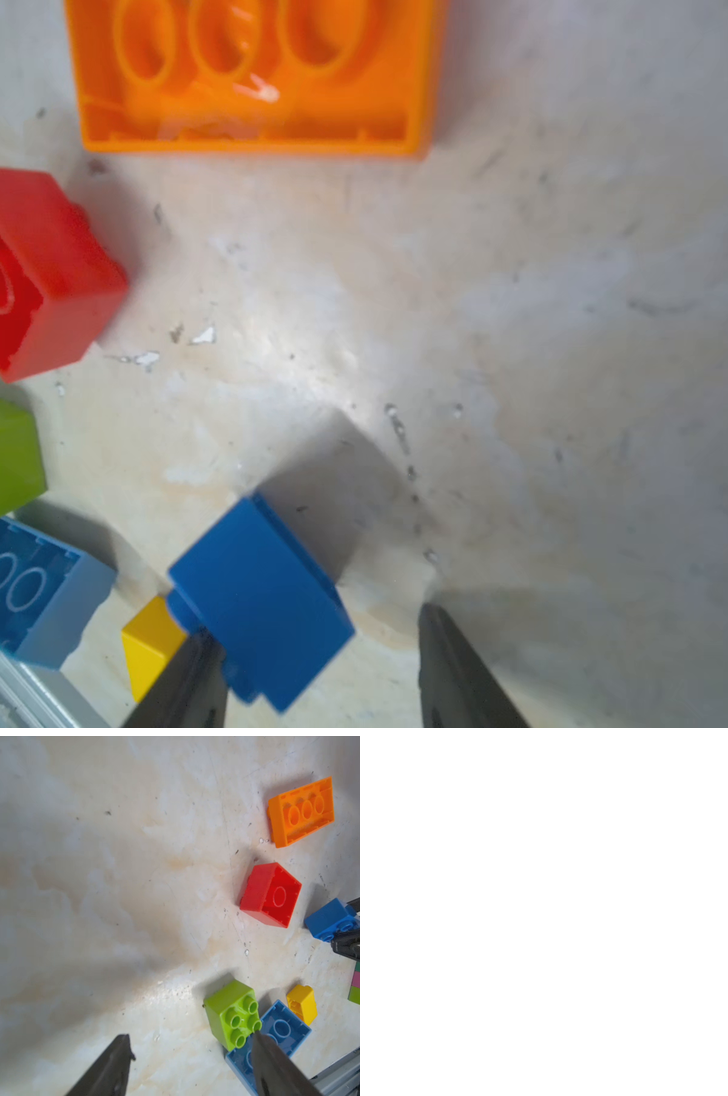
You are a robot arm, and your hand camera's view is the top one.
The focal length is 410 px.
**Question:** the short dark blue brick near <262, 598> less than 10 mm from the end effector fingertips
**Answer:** No

